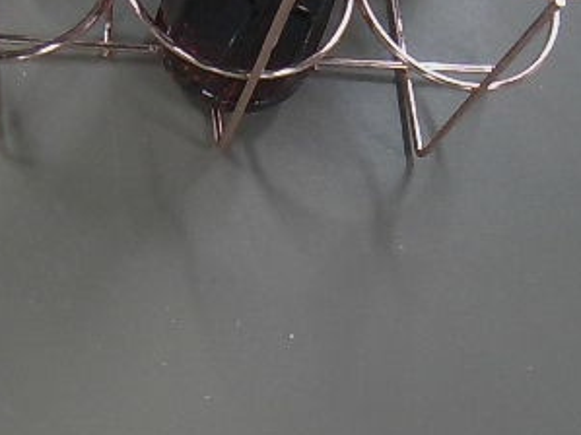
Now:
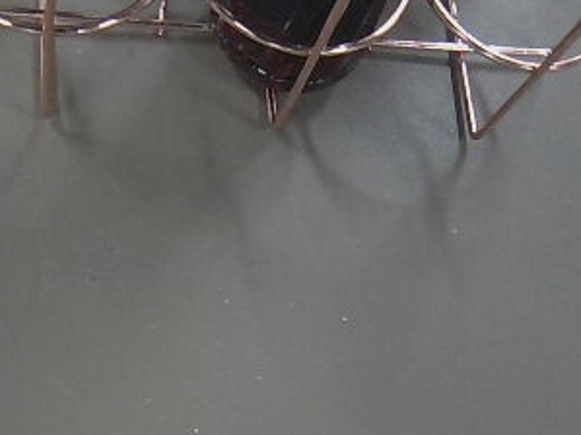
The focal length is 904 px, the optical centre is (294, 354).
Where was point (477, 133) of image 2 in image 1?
[422, 150]
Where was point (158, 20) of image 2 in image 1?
[102, 42]
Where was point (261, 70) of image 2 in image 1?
[205, 92]
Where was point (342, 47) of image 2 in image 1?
[284, 69]
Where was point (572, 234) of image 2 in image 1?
[518, 248]
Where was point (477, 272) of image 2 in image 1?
[423, 288]
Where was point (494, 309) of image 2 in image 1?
[441, 324]
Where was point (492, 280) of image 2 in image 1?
[439, 295]
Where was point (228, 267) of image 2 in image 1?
[174, 286]
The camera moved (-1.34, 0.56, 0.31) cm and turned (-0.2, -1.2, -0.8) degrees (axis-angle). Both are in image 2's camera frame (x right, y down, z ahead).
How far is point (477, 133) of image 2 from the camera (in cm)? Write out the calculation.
Same point in image 1: (422, 150)
Lens distortion: small
Corrected for the turn = (422, 150) rotated by (0.2, 1.2, 0.8) degrees = (444, 148)
Disparity in x = 444 - 477 = -33 px
Pixels from centre = 444 - 294 = 150 px
Depth = (focal length × move right - pixels from centre × move ahead) / disparity = (904 × (-1.34) - 150 × 0.31) / (-33) = (-1211.36 - 46.5) / (-33) = -1257.86 / (-33) = 38.1 cm
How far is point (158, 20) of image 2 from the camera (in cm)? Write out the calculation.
Same point in image 1: (102, 42)
Lens distortion: small
Corrected for the turn = (102, 42) rotated by (0.2, 1.2, 0.8) degrees = (126, 37)
Disparity in x = 126 - 158 = -32 px
Pixels from centre = 126 - 294 = -168 px
Depth = (focal length × move right - pixels from centre × move ahead) / disparity = (904 × (-1.34) - (-168) × 0.31) / (-32) = (-1211.36 - (-52.08)) / (-32) = -1159.28 / (-32) = 36.2 cm
